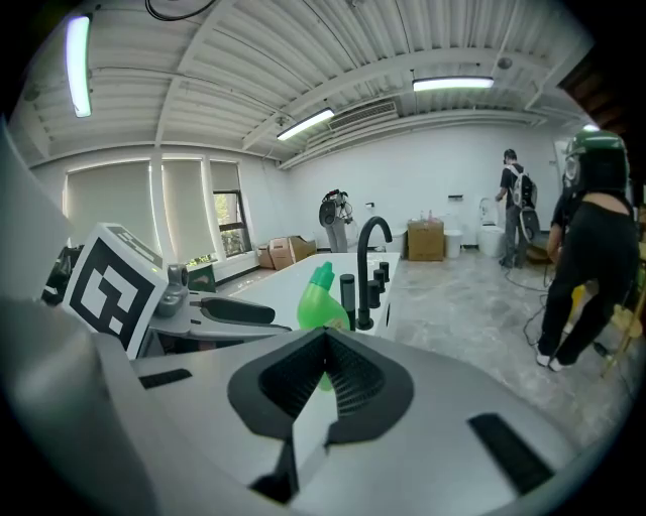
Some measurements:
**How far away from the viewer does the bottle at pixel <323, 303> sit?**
Its depth is about 19 centimetres.

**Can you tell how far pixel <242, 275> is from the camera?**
Looks like 295 centimetres.

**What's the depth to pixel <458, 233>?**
It's about 195 centimetres away.

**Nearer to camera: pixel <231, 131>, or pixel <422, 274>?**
The closer one is pixel <422, 274>.

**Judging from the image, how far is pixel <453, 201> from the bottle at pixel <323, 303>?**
~338 centimetres

